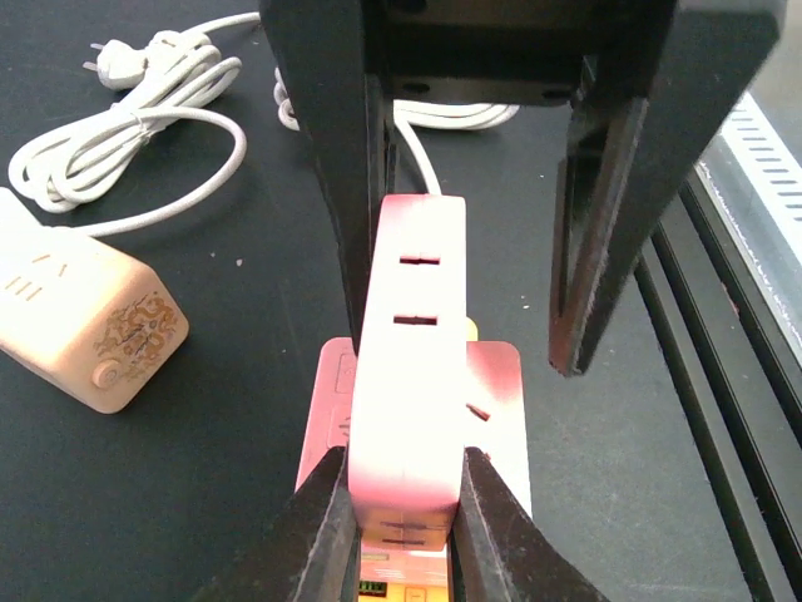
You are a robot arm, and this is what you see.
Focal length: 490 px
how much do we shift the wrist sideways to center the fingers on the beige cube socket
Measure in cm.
12.7 cm to the left

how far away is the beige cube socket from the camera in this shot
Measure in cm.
19.5 cm

